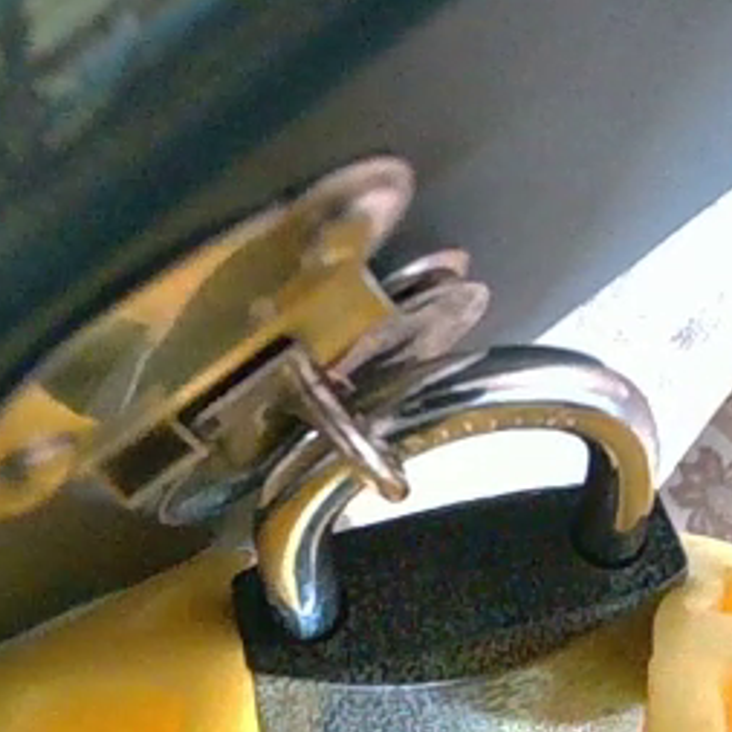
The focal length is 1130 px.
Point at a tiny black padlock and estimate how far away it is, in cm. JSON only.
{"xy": [452, 655], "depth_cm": 7.5}
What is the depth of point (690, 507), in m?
0.776
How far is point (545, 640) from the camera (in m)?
0.078
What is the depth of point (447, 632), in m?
0.076
